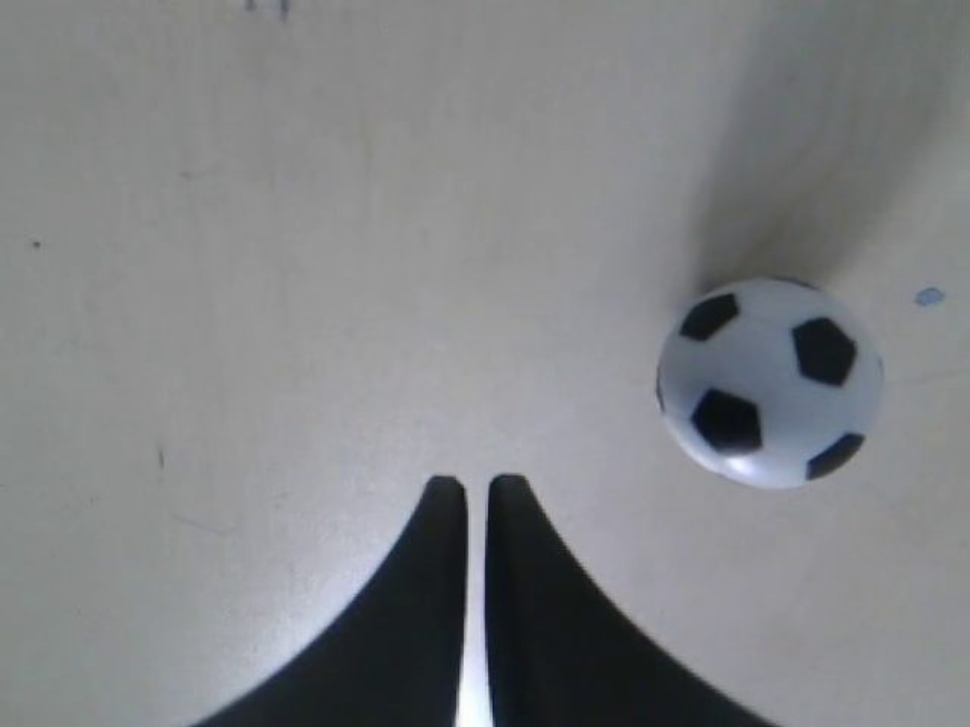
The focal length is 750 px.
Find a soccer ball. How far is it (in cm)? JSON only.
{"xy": [769, 371], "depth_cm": 11.3}
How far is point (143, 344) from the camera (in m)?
0.157
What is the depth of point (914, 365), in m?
0.147
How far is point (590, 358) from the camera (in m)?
0.151
